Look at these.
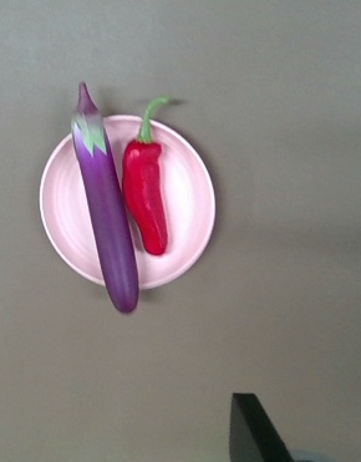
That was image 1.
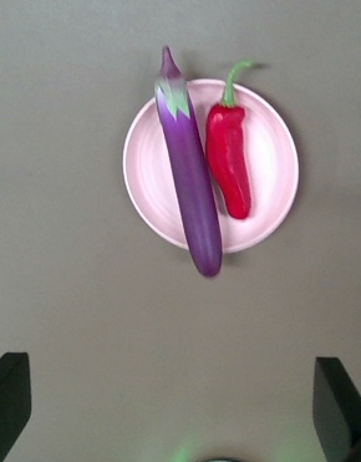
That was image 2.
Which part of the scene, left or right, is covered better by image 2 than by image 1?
Left.
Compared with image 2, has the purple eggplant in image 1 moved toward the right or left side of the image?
Left.
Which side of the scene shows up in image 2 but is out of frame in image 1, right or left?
Left.
